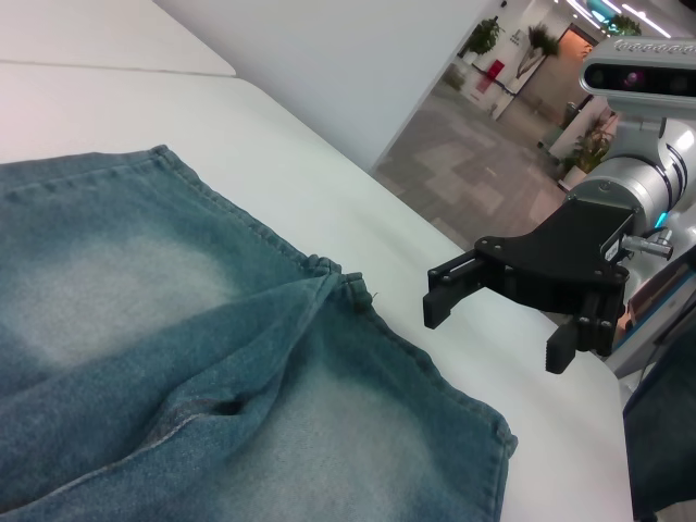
the hems located at <249, 223> camera depth	0.492 metres.
point <190, 414> camera range	0.256 metres.
the hems located at <249, 223> ↔ point <273, 327> distance	0.161 metres.
closest to lens, point <413, 243> or point <419, 150>	Point <413, 243>.
estimated depth of point <273, 327>	0.348 metres.
camera-to-point <112, 103> distance	0.546 metres.
